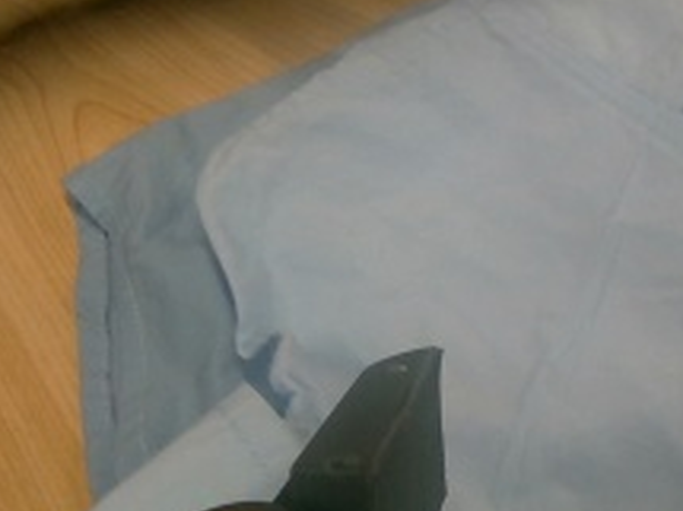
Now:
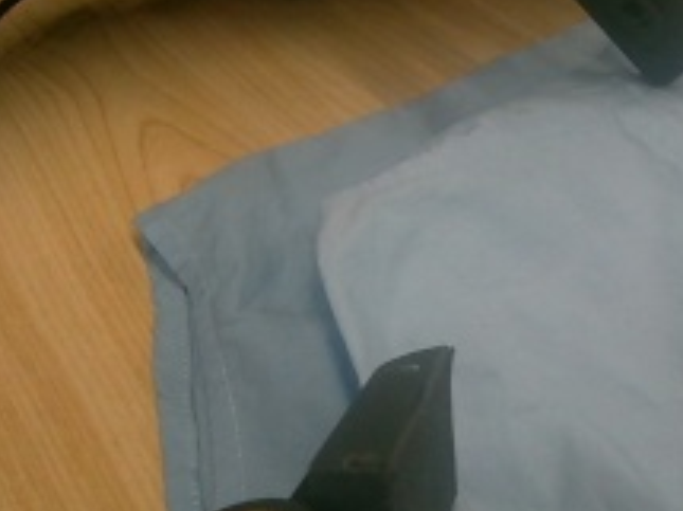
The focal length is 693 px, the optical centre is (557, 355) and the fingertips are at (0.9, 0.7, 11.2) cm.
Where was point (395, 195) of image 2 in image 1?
[265, 130]
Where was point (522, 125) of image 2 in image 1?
[387, 44]
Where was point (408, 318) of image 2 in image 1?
[280, 234]
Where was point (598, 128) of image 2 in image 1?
[464, 31]
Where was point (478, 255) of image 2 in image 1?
[347, 176]
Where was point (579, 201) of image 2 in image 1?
[445, 116]
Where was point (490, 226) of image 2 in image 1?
[360, 150]
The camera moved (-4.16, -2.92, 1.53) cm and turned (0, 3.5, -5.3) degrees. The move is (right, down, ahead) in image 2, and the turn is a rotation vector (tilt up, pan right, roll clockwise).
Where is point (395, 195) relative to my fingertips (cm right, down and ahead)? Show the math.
In image 1: (265, 130)
Lens distortion: small
Corrected for the turn = (265, 130) rotated by (0, -3.5, 5.3) degrees = (237, 95)
Shift in x = 237 − 395 = -158 px
Pixels from centre = 237 − 557 = -320 px
Depth = (focal length × move right − pixels from centre × move ahead) / shift = (693 × (-4.16) − (-320) × 1.53) / (-158) = (-2882.88 − (-489.6)) / (-158) = -2393.28 / (-158) = 15.1 cm
Right of the camera = (x − centre x) × depth / focal length = (395 − 557) × 15.1 / 693 = -3.5 cm
Down from the camera = (y − centre y) × depth / focal length = (195 − 355) × 15.1 / 693 = -3.5 cm
Offset = (right, down, depth) − fingertips = (-3.5, -3.5, 15.1) − (0.9, 0.7, 11.2) = (-4.4, -4.2, 3.9) cm
Is that point where the fingertips would close? no
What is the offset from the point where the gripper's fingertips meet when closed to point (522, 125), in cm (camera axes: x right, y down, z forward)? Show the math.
In image 1: (387, 44)
Lens distortion: small
Corrected for the turn = (387, 44) rotated by (0, -3.5, 5.3) degrees = (372, 23)
Shift in x = 372 − 522 = -150 px
Pixels from centre = 372 − 557 = -185 px
Depth = (focal length × move right − pixels from centre × move ahead) / shift = (693 × (-4.16) − (-185) × 1.53) / (-150) = (-2882.88 − (-283.05)) / (-150) = -2599.83 / (-150) = 17.3 cm
Right of the camera = (x − centre x) × depth / focal length = (522 − 557) × 17.3 / 693 = -0.9 cm
Down from the camera = (y − centre y) × depth / focal length = (125 − 355) × 17.3 / 693 = -5.7 cm
Offset = (right, down, depth) − fingertips = (-0.9, -5.7, 17.3) − (0.9, 0.7, 11.2) = (-1.8, -6.4, 6.1) cm
Is that point where the fingertips would close? no
